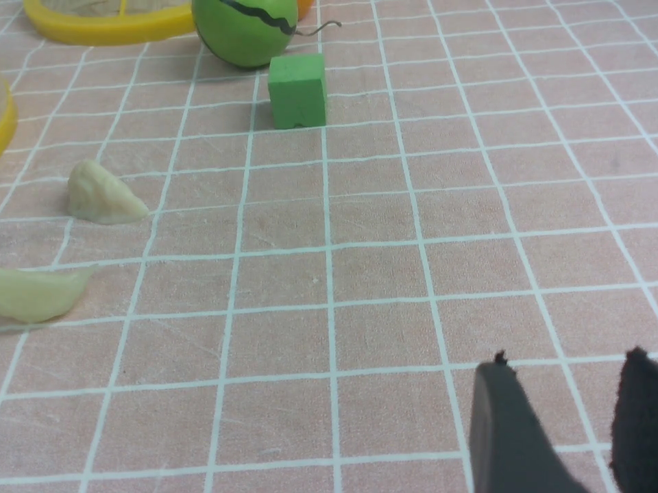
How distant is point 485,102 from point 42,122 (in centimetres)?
31.5

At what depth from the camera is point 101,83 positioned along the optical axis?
19.25 inches

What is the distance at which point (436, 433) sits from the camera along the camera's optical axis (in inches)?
9.77

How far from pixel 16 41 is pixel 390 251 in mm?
433

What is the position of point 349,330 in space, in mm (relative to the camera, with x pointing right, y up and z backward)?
(10, -39, -290)

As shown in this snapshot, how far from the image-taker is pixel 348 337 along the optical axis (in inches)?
11.29

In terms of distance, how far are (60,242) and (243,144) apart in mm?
131

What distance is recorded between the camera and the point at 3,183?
40.1cm

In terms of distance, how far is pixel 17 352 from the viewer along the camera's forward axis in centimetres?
29.4

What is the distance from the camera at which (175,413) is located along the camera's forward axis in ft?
0.865

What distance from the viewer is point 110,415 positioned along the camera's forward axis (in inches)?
10.44

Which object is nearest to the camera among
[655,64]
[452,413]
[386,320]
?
[452,413]

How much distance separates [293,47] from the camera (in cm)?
50.8

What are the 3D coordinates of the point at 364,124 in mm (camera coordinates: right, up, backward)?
(24, 82, -418)

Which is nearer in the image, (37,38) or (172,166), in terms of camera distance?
(172,166)

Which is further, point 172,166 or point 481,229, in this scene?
point 172,166

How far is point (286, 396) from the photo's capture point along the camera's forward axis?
26.6 centimetres

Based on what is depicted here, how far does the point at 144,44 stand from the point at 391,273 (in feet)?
1.132

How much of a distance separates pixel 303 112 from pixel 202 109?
8.4 centimetres

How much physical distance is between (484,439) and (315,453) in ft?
0.549

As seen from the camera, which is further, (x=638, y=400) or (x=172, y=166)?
(x=172, y=166)

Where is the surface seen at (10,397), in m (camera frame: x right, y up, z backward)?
(-0.142, -0.068, -0.276)

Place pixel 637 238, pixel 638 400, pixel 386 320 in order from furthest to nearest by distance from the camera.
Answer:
pixel 637 238 > pixel 386 320 > pixel 638 400
